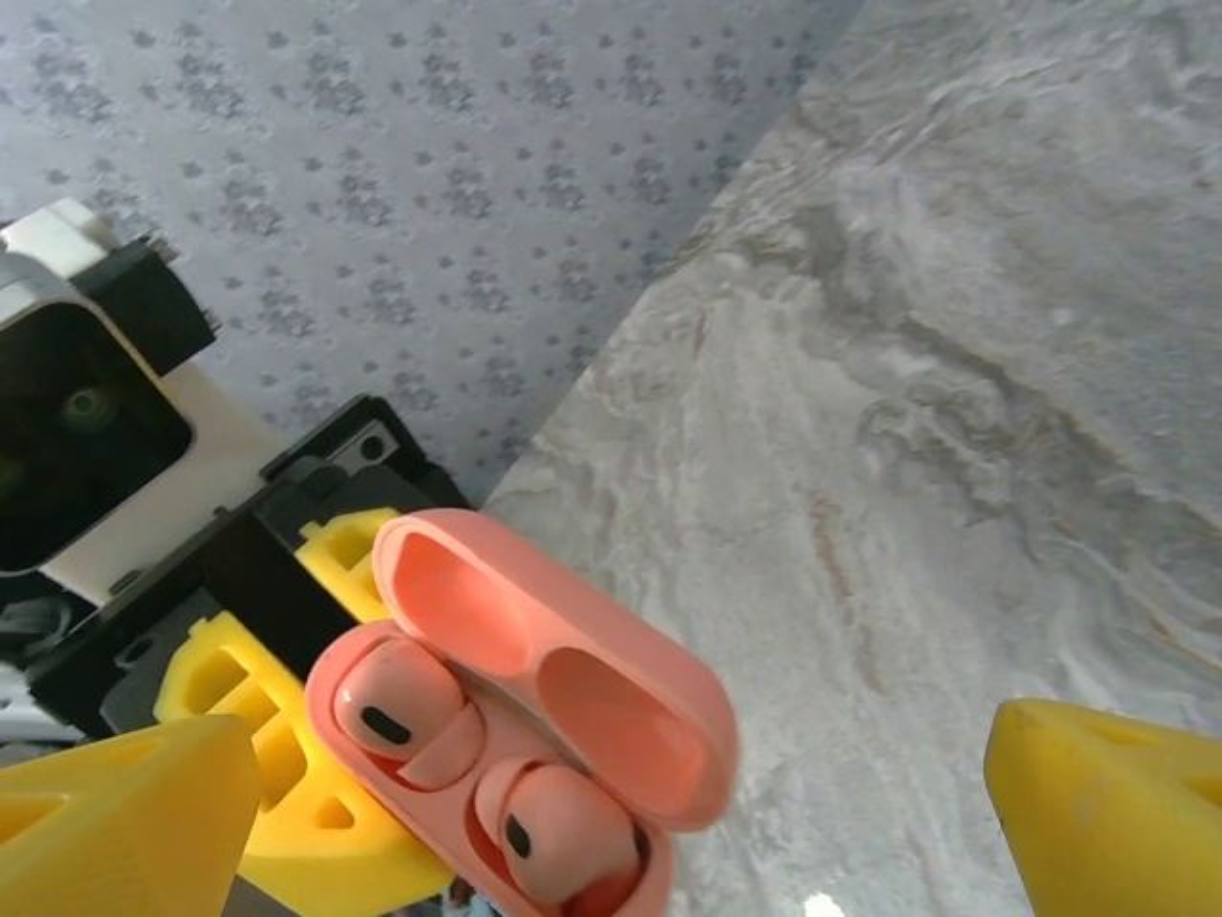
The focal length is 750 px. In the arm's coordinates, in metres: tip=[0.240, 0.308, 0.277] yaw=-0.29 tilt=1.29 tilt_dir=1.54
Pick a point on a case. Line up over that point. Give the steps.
Case: at (569, 682)
Where the gripper would land: (622, 742)
Error right in the picture ~ -0.003 m
Error up in the picture ~ 0.007 m
Picture right, in the arm's axes = (cos(yaw), sin(yaw)) = (cos(-0.29), sin(-0.29)) = (0.958, -0.286)
Picture up, in the arm's axes = (-sin(yaw), cos(yaw)) = (0.286, 0.958)
Move = error right * picture right + error up * picture up = -0.003 * (0.958, -0.286) + 0.007 * (0.286, 0.958) = (-0.001, 0.008) m
Goal = tip + move = (0.240, 0.308) + (-0.001, 0.008) = (0.239, 0.316) m
Distance to move = sqrt((-0.001)**2 + 0.008**2) = 0.008 m
Lined up to begin with (within 0.02 m)? 0.008 < 0.02, so yes
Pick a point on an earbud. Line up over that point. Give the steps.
Earbud: at (401, 705)
Where the gripper would land: (622, 742)
Error right in the picture ~ -0.020 m
Error up in the picture ~ 0.004 m
Picture right, in the arm's axes = (cos(yaw), sin(yaw)) = (cos(-0.29), sin(-0.29)) = (0.958, -0.286)
Picture up, in the arm's axes = (-sin(yaw), cos(yaw)) = (0.286, 0.958)
Move = error right * picture right + error up * picture up = -0.020 * (0.958, -0.286) + 0.004 * (0.286, 0.958) = (-0.018, 0.010) m
Goal = tip + move = (0.240, 0.308) + (-0.018, 0.010) = (0.222, 0.318) m
Distance to move = sqrt((-0.018)**2 + 0.010**2) = 0.021 m
Lined up to begin with (within 0.02 m)? 0.021 >= 0.02, so no
